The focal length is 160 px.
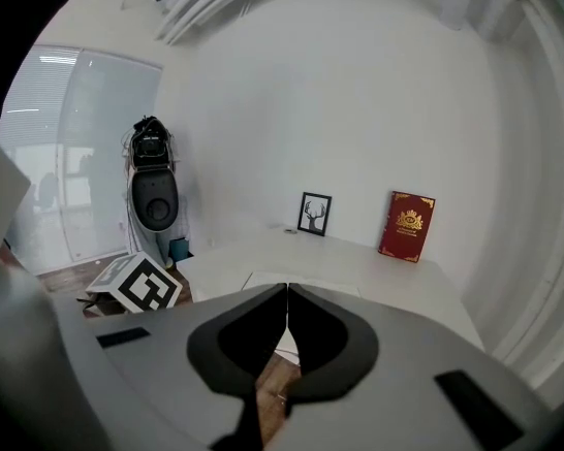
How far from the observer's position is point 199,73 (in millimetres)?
1083

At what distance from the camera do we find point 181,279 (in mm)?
1493

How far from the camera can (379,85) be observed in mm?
464

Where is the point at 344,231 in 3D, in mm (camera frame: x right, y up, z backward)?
(298, -33, -715)

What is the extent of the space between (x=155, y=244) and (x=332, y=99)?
1.744 metres

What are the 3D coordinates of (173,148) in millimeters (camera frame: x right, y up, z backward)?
(-947, 640, -1095)

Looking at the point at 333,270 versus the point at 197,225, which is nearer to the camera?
the point at 333,270

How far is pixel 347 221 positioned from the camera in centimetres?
69.7

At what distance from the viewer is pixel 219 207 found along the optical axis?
1180 millimetres

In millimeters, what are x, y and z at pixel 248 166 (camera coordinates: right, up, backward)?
(-219, 375, -948)

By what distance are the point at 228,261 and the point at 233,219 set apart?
0.684 m

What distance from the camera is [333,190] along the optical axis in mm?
705

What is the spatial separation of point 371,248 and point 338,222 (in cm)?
19.6

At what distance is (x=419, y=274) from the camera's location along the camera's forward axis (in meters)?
0.442

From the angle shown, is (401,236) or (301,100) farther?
(301,100)

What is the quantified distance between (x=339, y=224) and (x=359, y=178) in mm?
238

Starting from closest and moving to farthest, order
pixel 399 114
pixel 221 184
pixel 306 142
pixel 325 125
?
pixel 399 114 → pixel 325 125 → pixel 306 142 → pixel 221 184

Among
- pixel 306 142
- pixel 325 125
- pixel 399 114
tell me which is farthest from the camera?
pixel 306 142

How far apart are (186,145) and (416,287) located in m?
2.000

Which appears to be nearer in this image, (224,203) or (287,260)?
(287,260)

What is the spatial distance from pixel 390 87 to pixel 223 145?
110.1 cm

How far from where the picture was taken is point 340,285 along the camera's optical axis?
0.398m

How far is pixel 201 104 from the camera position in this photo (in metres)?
1.128
